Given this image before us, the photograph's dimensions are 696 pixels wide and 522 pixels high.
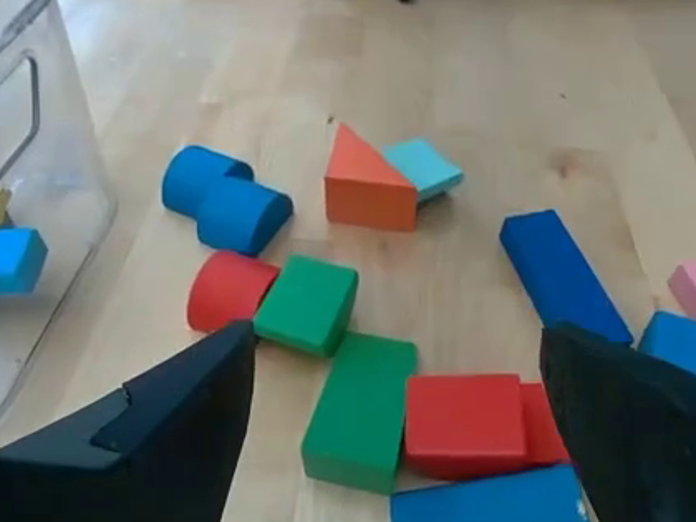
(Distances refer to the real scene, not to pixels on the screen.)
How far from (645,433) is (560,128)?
266mm

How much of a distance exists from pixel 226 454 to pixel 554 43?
367 millimetres

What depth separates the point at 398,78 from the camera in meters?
0.339

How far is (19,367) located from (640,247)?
273 millimetres

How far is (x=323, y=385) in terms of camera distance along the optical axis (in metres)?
0.205

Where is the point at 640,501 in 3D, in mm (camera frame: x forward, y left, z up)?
(76, -42, -34)

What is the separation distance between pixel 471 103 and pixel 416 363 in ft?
0.601

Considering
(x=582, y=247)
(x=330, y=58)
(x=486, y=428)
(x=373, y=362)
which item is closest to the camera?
(x=486, y=428)

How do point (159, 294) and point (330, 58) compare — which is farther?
point (330, 58)

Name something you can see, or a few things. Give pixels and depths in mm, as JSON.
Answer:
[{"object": "green block", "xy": [360, 408], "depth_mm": 180}]

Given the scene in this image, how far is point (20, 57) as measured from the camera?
17.6cm

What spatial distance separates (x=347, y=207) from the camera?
0.251m

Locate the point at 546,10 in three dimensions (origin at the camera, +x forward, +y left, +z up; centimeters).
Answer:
(39.4, -14.6, 18.5)

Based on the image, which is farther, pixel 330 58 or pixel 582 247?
pixel 330 58

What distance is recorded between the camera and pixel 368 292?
23.3cm

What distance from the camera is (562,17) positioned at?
0.389m

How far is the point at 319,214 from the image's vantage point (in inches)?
10.39

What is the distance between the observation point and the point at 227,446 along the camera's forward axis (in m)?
0.090
